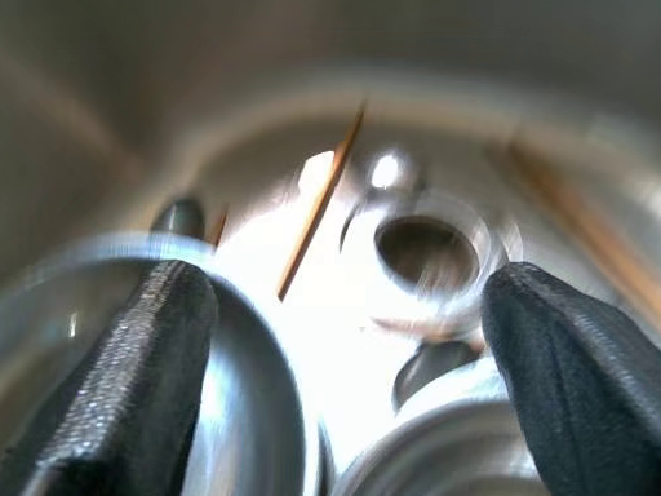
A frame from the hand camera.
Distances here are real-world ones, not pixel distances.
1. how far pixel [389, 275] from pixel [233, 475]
0.158 m.
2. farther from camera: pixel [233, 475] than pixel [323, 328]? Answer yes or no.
No.
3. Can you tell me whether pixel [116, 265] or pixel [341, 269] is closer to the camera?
Pixel [116, 265].
